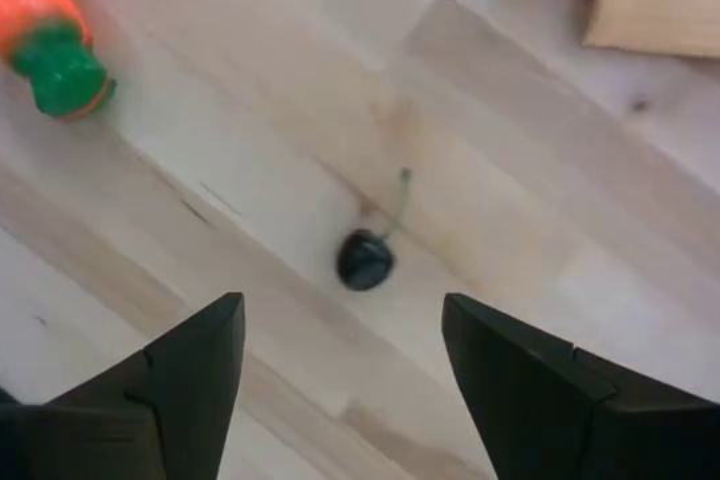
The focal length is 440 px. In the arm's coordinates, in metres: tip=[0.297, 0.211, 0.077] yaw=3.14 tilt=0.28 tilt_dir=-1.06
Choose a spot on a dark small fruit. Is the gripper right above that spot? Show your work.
Dark small fruit: pixel (365, 256)
Going straight down, the gripper lands at: (363, 262)
Gap right in the image ≈ 0.001 m
Gap up in the image ≈ 0.002 m
Image right, in the arm's axes = (cos(yaw), sin(yaw)) = (cos(3.14), sin(3.14)) = (-1.000, 0.002)
Image up, in the arm's axes = (-sin(yaw), cos(yaw)) = (-0.002, -1.000)
Move = gap right × image right + gap up × image up = 0.001 × (-1.000, 0.002) + 0.002 × (-0.002, -1.000) = (-0.001, -0.002) m
Target = tip + move = (0.297, 0.211) + (-0.001, -0.002) = (0.296, 0.209) m
Distance to move = √((-0.001)² + (-0.002)²) = 0.002 m
Lined up (within 0.02 m)? 0.002 < 0.02, so yes
